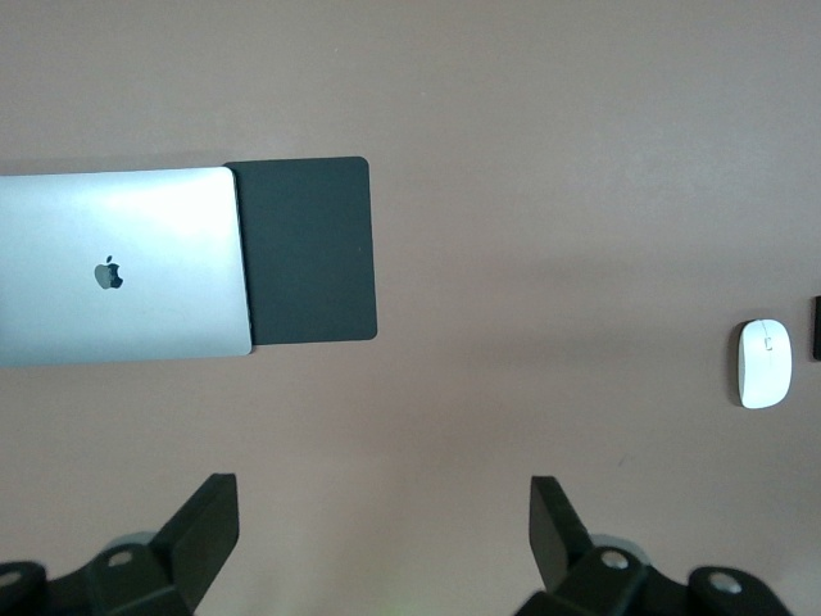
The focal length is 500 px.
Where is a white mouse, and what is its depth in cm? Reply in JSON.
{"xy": [765, 353], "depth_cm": 59.0}
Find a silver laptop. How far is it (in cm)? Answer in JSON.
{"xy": [121, 263], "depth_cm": 54.8}
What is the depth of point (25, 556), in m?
0.63
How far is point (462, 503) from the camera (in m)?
0.64
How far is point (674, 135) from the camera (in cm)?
55.6
